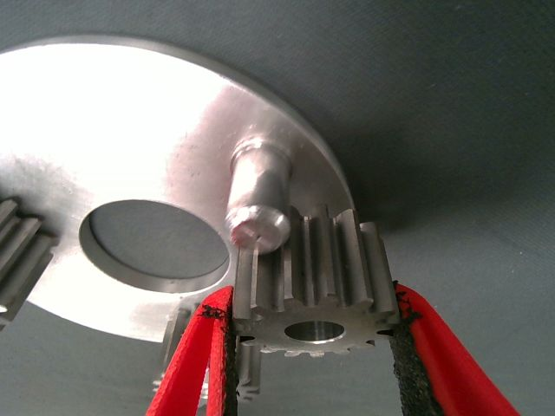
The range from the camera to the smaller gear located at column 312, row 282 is 8 centimeters.
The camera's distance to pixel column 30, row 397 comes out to 23 centimeters.
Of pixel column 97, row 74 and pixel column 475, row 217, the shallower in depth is pixel column 97, row 74.
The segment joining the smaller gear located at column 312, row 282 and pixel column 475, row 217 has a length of 7 centimeters.
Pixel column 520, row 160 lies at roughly 10 centimeters from the camera.
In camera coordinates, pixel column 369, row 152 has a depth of 9 centimeters.
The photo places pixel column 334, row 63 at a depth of 8 centimeters.
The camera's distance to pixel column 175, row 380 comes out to 6 centimeters.
